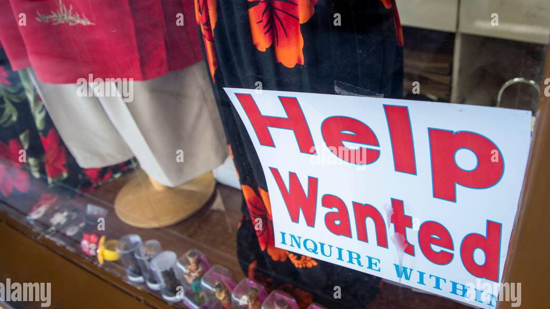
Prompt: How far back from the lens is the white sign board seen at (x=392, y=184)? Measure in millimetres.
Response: 634 mm

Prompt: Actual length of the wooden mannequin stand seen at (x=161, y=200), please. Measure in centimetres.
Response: 23.0 cm

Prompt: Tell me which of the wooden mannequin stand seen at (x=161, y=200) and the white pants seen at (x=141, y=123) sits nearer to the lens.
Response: The white pants

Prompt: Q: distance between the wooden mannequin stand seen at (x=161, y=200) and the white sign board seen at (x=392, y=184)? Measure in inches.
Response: 29.4 in

